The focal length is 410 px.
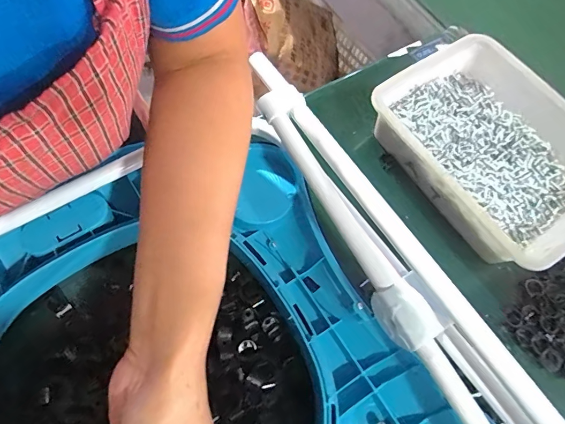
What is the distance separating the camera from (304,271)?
1.264ft

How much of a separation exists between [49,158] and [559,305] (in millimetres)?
486

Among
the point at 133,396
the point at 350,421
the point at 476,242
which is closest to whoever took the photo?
the point at 133,396

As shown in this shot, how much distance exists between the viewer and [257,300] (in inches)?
15.47

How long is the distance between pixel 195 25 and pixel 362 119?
12.09 inches

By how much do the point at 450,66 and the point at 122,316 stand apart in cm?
46.7

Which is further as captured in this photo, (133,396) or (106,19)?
(133,396)

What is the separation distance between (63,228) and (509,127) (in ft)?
1.615

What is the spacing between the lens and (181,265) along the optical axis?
0.239 meters

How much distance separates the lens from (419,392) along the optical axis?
359 millimetres

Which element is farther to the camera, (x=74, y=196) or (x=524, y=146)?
(x=524, y=146)

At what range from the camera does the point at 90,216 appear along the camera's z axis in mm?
370

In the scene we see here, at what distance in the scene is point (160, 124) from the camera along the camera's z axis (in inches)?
11.02

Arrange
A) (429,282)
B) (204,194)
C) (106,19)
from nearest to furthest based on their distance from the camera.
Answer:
(106,19), (204,194), (429,282)

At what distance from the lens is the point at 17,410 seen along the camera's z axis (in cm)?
32.5

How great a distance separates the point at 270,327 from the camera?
38.7cm

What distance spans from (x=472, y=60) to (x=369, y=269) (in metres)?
0.332

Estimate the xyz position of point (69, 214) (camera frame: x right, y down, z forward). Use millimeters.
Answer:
(-202, 2, 368)

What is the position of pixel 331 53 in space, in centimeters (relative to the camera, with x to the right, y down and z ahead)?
(14.1, -47.3, 122.2)

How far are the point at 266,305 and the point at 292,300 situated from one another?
0.111 feet

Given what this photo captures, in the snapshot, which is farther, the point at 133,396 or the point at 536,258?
the point at 536,258

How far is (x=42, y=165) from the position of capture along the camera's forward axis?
21.2cm

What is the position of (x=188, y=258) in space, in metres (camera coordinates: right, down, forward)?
(-0.057, 0.028, 0.240)
